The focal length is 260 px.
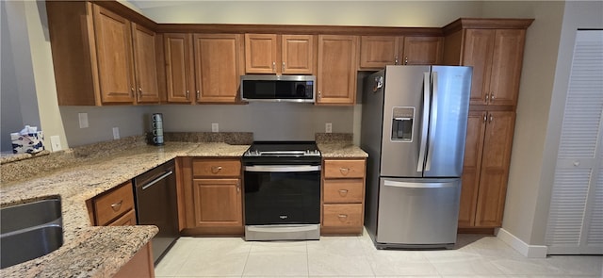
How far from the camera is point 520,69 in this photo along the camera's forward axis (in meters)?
2.39

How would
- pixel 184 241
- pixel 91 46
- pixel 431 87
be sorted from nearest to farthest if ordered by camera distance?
1. pixel 91 46
2. pixel 431 87
3. pixel 184 241

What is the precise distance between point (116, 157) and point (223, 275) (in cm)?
135

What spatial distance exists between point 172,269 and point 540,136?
10.7 feet

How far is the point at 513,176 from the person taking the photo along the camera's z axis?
8.18 ft

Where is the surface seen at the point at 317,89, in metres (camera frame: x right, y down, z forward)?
(0.16, -0.51, 2.72)

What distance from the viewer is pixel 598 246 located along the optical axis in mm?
2301

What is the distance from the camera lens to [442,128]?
7.37 ft

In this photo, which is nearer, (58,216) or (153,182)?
(58,216)

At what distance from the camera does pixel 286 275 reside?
2082 mm

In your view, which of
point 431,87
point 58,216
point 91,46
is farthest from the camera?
point 431,87

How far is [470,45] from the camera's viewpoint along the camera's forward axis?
7.81 feet

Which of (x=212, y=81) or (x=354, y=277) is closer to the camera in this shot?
(x=354, y=277)

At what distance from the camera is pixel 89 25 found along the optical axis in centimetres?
180

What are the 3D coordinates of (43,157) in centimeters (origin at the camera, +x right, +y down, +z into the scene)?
(-177, 13, 179)

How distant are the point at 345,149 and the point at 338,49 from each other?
103 centimetres

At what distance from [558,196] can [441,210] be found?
37.2 inches

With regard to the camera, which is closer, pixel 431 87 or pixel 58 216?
pixel 58 216

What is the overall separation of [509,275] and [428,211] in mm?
726

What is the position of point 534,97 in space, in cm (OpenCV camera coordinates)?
(202, -36, 226)

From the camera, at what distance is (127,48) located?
7.20 ft

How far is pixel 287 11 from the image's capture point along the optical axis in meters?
2.90

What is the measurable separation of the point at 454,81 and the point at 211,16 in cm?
256
